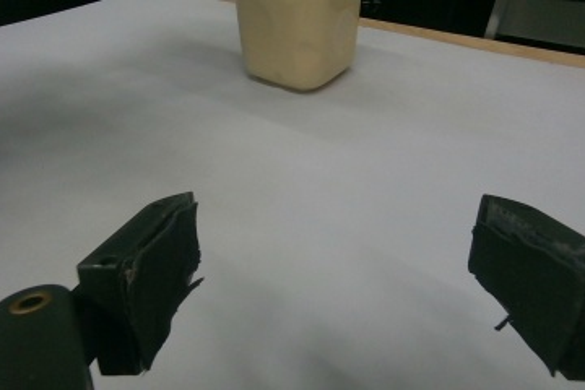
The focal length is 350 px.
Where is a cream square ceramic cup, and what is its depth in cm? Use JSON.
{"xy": [298, 33], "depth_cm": 26.0}
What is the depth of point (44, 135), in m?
0.261
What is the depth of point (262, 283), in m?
0.163
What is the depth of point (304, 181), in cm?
21.5
